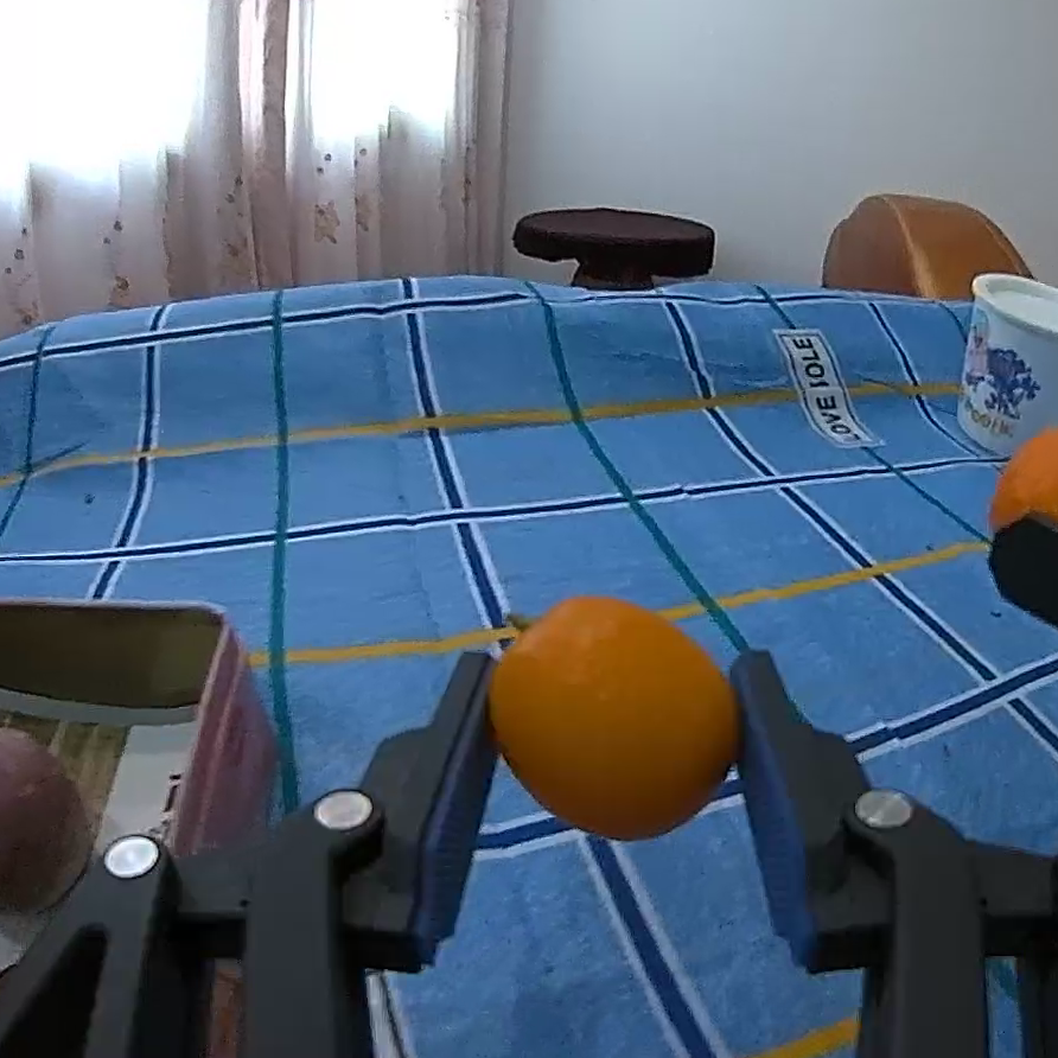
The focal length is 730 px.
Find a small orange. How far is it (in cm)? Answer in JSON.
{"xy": [611, 714], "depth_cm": 9.7}
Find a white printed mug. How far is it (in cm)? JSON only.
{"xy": [1033, 350], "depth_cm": 36.5}
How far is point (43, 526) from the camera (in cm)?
26.6
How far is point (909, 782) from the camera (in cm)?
19.3
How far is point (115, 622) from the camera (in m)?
0.17
